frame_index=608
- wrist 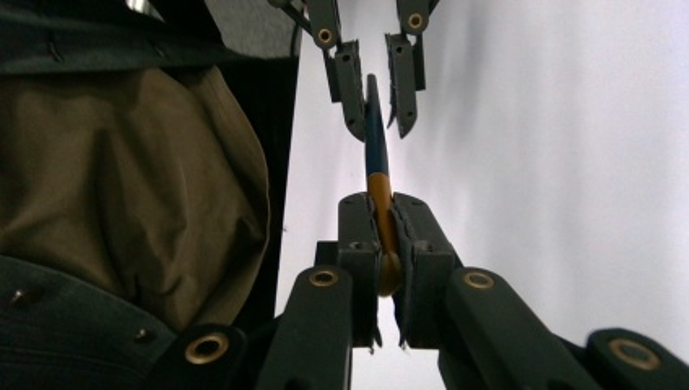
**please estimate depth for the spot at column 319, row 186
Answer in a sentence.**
Its depth is about 0.241 meters.

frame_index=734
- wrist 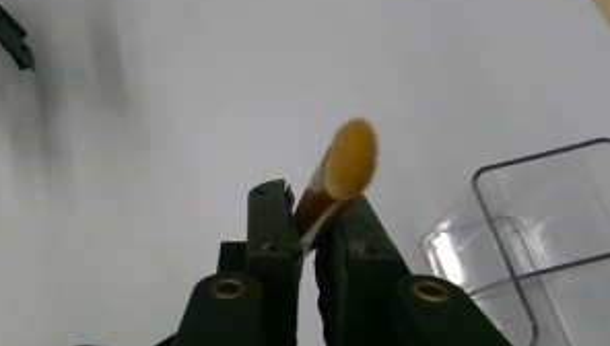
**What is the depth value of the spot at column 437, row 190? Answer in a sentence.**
The spot at column 437, row 190 sits about 0.292 meters away.

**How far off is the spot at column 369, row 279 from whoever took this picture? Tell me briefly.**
Roughly 0.074 meters from the viewpoint.

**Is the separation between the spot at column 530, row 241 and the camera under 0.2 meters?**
no

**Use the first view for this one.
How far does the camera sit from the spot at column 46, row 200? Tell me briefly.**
Depth: 0.268 meters.

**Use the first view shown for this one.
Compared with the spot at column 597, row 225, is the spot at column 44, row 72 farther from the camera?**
yes

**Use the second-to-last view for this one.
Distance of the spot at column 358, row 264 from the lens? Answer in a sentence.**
I'd estimate 0.074 meters.

